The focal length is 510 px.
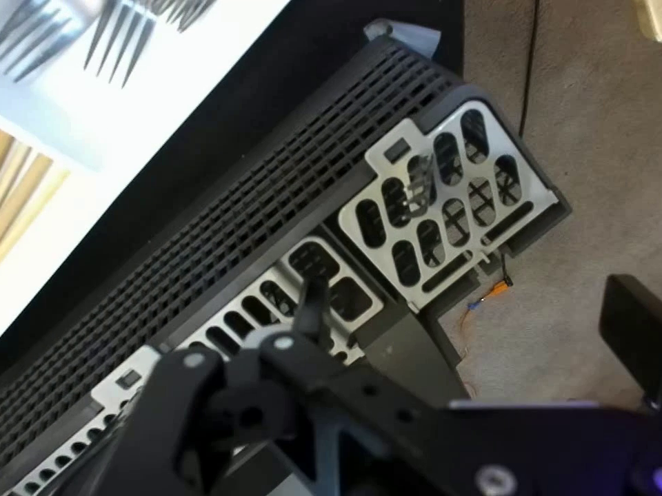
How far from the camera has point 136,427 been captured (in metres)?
0.09

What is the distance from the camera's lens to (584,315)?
5.824 ft

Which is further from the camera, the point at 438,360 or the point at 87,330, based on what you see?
the point at 87,330

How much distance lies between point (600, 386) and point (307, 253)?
7.381 feet

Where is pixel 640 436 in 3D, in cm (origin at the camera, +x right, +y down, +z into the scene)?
(4.8, 2.9, 7.4)

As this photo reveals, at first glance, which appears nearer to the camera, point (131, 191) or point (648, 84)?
point (131, 191)

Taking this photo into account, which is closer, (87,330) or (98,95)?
(98,95)

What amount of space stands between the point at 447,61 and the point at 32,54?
0.814 feet

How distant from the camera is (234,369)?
117mm

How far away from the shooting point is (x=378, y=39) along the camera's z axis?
0.32 meters

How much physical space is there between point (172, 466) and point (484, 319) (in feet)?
5.50

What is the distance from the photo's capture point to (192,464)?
8.6 centimetres

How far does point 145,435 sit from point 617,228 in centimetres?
176.5

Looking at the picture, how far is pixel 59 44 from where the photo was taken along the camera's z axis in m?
0.28

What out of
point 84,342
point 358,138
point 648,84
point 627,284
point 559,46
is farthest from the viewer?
point 648,84

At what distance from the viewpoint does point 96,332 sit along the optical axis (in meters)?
0.33

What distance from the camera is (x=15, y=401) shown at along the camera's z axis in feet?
1.15

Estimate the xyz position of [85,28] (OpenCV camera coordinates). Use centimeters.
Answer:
(-12.9, -11.7, 28.1)

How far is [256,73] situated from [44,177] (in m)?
0.14

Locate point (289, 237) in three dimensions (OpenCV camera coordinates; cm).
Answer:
(-1.9, -0.5, 24.5)

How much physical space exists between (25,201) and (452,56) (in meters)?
0.29

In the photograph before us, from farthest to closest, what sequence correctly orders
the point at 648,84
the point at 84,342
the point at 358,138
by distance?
the point at 648,84 → the point at 84,342 → the point at 358,138

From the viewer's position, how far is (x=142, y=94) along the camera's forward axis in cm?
30.3
